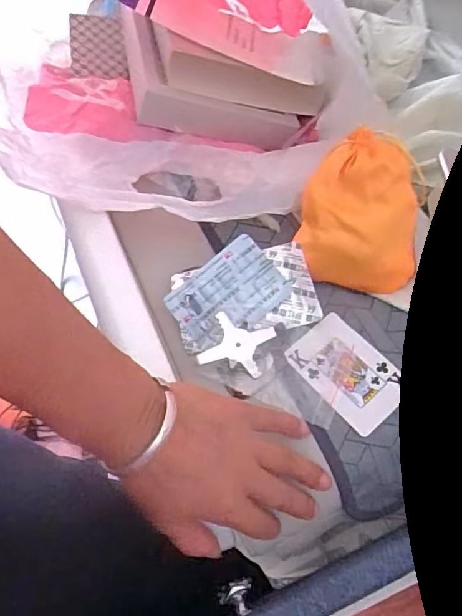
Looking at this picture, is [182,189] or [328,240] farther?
[182,189]

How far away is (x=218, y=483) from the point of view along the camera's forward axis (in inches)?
11.17

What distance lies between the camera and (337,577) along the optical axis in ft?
1.091

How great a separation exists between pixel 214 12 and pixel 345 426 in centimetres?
35.9

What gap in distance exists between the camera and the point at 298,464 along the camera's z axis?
0.324 metres

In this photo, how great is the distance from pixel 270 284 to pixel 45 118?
0.258 metres

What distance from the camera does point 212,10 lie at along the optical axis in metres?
0.417

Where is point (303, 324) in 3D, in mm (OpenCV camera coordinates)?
(56, 13, 376)

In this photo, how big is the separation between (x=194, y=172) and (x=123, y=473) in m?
0.283

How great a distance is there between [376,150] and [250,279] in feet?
0.450

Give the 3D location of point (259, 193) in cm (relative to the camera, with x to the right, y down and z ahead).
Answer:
(2.5, -10.1, 42.8)

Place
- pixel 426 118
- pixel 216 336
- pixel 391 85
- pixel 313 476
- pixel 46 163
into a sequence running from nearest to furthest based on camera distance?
pixel 313 476 < pixel 216 336 < pixel 46 163 < pixel 426 118 < pixel 391 85

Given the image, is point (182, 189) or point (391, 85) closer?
point (182, 189)

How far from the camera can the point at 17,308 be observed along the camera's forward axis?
0.661 feet

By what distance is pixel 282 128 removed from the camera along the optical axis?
1.532 ft

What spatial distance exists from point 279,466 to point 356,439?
0.065 m

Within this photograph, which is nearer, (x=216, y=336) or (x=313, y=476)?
(x=313, y=476)

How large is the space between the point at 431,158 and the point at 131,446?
1.276ft

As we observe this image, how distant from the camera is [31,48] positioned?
1.614ft

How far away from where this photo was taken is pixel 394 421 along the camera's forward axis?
0.347 meters

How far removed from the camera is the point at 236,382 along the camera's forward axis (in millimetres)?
361

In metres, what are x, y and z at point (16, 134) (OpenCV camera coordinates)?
(-0.183, -0.148, 0.411)

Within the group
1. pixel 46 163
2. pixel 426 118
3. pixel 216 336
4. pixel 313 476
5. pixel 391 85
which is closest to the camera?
pixel 313 476
